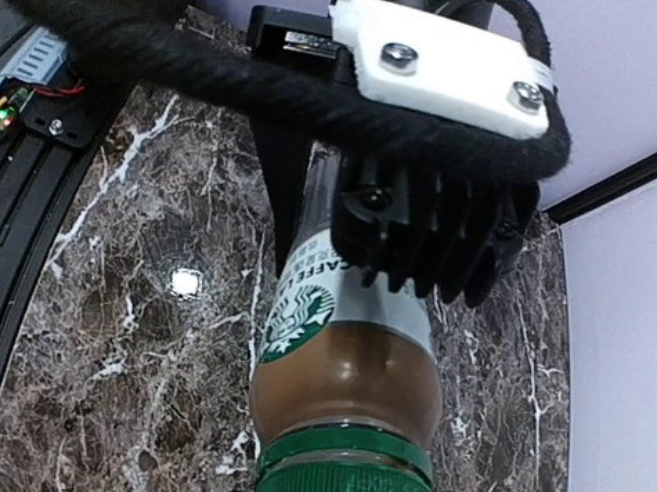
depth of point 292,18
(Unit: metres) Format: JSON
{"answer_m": 0.13}

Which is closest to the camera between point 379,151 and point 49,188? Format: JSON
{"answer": "point 379,151"}

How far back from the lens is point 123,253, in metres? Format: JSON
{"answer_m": 0.38}

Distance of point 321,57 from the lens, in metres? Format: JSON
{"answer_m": 0.14}

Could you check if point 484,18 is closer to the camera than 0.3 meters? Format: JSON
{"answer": true}

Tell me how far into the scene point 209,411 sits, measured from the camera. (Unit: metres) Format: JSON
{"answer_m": 0.37}

